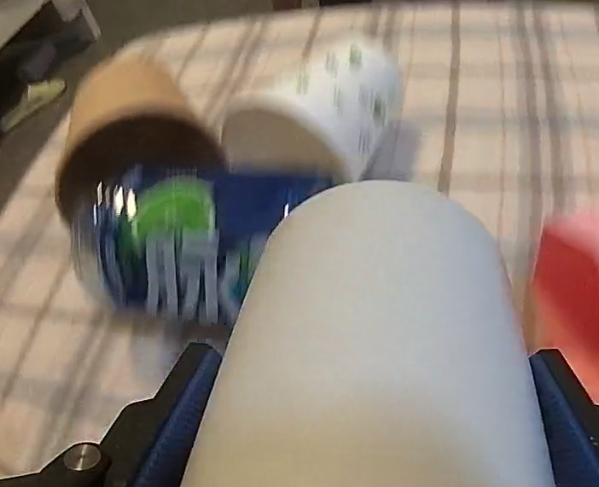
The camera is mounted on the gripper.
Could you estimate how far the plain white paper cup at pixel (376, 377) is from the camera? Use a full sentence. In camera coordinates, the plain white paper cup at pixel (376, 377) has a depth of 8.2 centimeters.
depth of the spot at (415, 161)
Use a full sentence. The spot at (415, 161) is at a depth of 27.1 centimeters.
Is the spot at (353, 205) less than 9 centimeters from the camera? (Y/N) N
